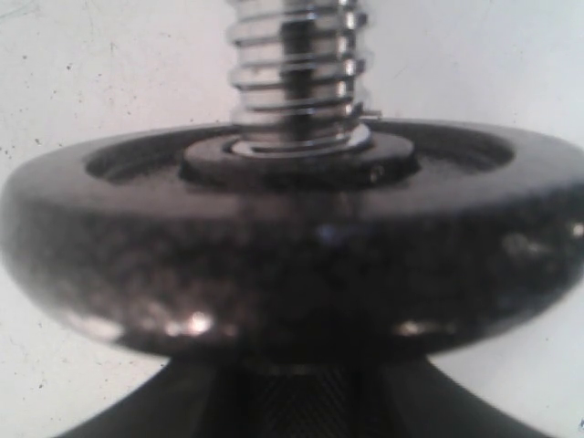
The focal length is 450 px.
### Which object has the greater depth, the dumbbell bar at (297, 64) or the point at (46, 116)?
point at (46, 116)

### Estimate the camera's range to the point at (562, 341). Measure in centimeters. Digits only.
19.8

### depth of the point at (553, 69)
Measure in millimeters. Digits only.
167

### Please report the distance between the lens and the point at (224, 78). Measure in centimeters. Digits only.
13.4

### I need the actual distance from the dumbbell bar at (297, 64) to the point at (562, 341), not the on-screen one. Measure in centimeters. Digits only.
17.7

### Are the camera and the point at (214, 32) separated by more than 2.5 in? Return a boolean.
True

